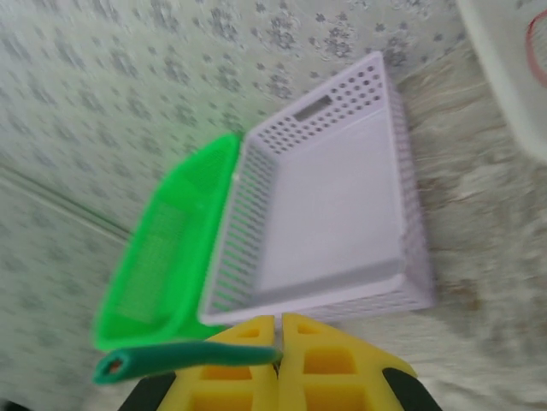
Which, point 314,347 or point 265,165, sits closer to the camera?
point 314,347

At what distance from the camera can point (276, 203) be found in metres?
0.551

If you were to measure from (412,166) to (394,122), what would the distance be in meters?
0.060

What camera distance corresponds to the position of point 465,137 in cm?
37.5

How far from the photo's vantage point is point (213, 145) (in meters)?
0.637

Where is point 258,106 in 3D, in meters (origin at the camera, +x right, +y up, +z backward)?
(-0.029, 0.175, -0.589)

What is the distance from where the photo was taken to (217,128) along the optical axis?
2.078 ft

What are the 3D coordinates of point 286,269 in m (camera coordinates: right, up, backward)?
(0.016, -0.086, -0.453)

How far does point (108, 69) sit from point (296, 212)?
0.396 metres

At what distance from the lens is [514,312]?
10.16 inches

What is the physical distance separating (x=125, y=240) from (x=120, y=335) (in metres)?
0.400

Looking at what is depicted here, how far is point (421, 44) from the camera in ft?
1.606

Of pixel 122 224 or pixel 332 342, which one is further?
pixel 122 224

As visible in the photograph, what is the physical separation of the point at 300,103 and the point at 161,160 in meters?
0.342

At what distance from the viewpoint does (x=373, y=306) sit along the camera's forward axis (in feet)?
1.012

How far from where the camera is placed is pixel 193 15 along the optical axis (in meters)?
0.481

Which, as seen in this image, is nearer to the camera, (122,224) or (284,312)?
(284,312)

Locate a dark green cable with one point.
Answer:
(184, 360)
